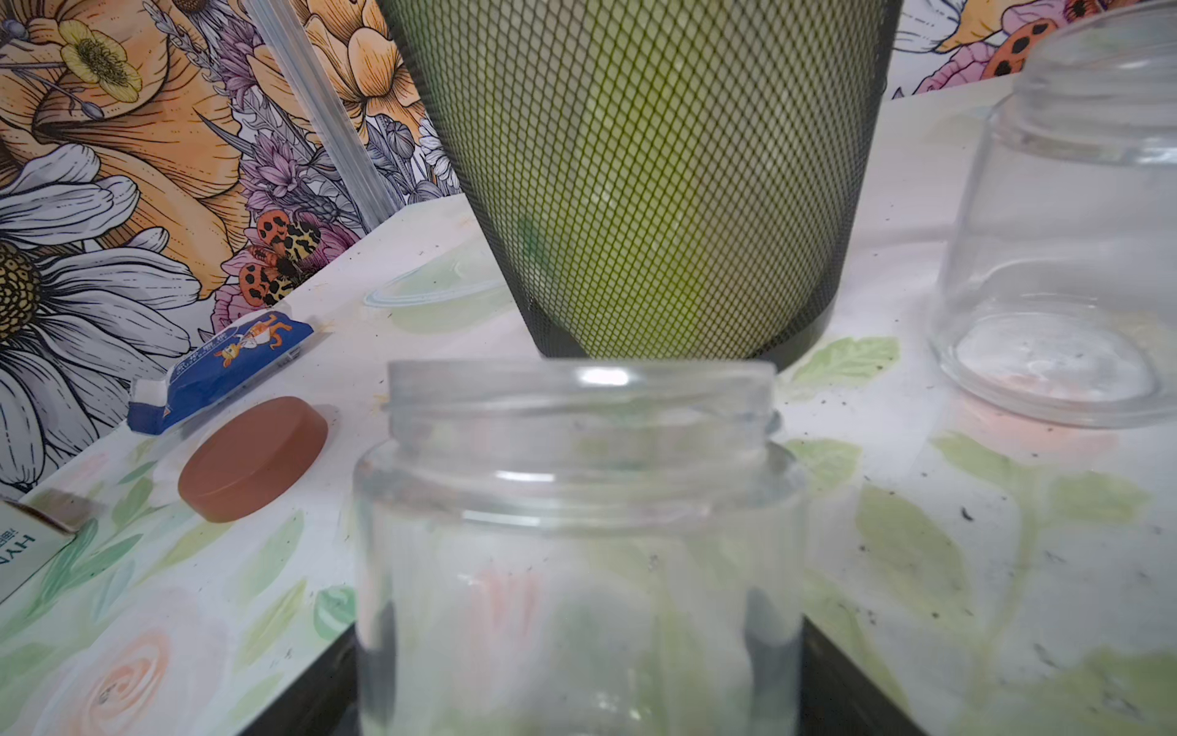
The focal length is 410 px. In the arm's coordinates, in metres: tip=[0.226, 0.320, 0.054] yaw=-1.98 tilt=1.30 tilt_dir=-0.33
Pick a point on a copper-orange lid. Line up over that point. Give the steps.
Copper-orange lid: at (253, 459)
Where the gripper would land: (627, 686)
Offset right in the image: about -0.207 m
Offset up in the image: about 0.111 m
Image right, in the arm's axes = (cos(yaw), sin(yaw)) = (cos(-1.98), sin(-1.98)) = (-0.398, -0.917)
Image up, in the arm's axes = (-sin(yaw), cos(yaw)) = (0.917, -0.398)
Move = offset right * image right + offset up * image up = -0.207 * (-0.398, -0.917) + 0.111 * (0.917, -0.398) = (0.184, 0.146) m
Goal = tip + move = (0.226, 0.320) + (0.184, 0.146) = (0.410, 0.466) m
Distance to move = sqrt(0.184^2 + 0.146^2) = 0.235 m
Lined up to begin with (within 0.02 m)? 0.235 >= 0.02, so no
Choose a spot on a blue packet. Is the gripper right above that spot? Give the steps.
Blue packet: at (222, 364)
Where the gripper would land: (627, 686)
Offset right in the image: about -0.324 m
Offset up in the image: about 0.228 m
Image right, in the arm's axes = (cos(yaw), sin(yaw)) = (cos(-1.98), sin(-1.98)) = (-0.398, -0.917)
Image up, in the arm's axes = (-sin(yaw), cos(yaw)) = (0.917, -0.398)
Move = offset right * image right + offset up * image up = -0.324 * (-0.398, -0.917) + 0.228 * (0.917, -0.398) = (0.338, 0.206) m
Goal = tip + move = (0.226, 0.320) + (0.338, 0.206) = (0.564, 0.526) m
Distance to move = sqrt(0.338^2 + 0.206^2) = 0.396 m
Lined up (within 0.02 m)? 0.396 >= 0.02, so no
